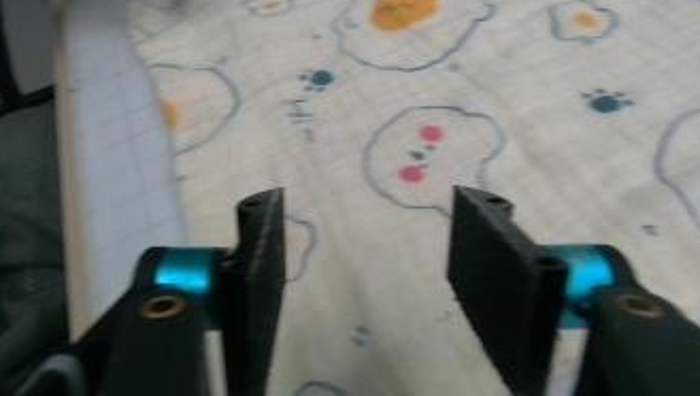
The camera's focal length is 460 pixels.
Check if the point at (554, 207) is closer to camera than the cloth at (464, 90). yes
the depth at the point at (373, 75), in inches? Somewhere near 8.3 in.
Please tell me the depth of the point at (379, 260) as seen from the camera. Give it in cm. Maybe 15.0 cm.
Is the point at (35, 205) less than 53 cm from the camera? yes
